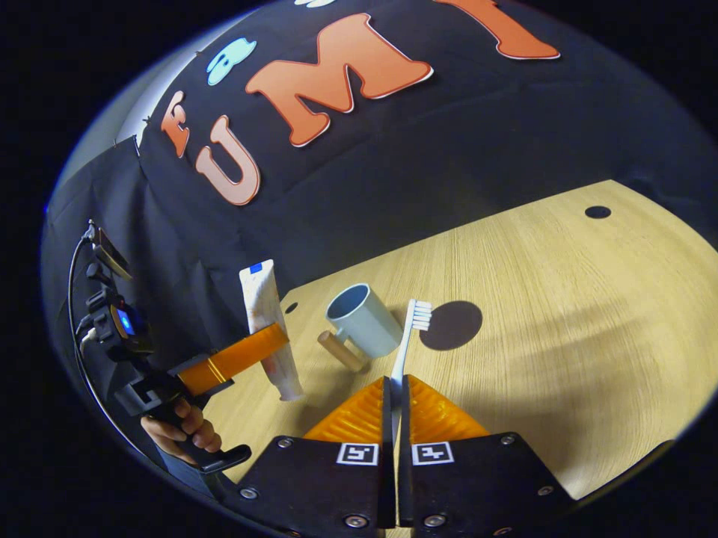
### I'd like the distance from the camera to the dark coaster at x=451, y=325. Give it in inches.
11.7 inches

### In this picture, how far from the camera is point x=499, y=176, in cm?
39.5 centimetres

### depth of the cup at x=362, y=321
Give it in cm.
28.9 centimetres

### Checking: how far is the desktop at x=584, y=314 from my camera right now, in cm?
17.1 centimetres

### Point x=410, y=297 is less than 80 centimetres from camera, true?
yes

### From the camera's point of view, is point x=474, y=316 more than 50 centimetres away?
no

